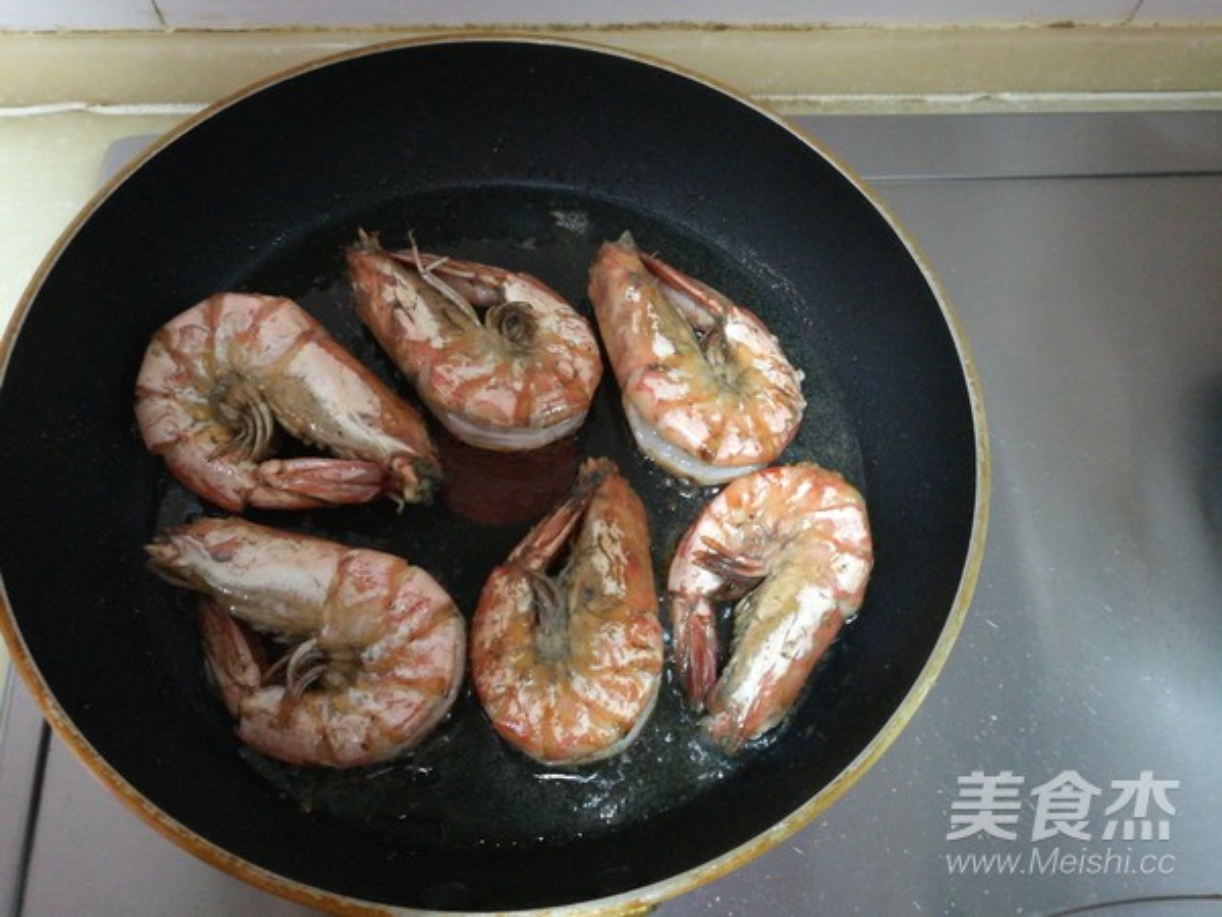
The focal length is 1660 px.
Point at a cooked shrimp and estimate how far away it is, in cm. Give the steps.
Location: (330, 632)
Endpoints: (155, 543), (445, 714)
Size in pixels = √((445 - 155)² + (714 - 543)²) = 337 px
Physical size ≈ 9.0 cm
Depth = focal length × physical size / size in pixels = 1660 × 9.0 / 337 = 44.3 cm
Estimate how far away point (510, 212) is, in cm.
52.0
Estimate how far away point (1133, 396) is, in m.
0.514
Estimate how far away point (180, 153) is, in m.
0.477
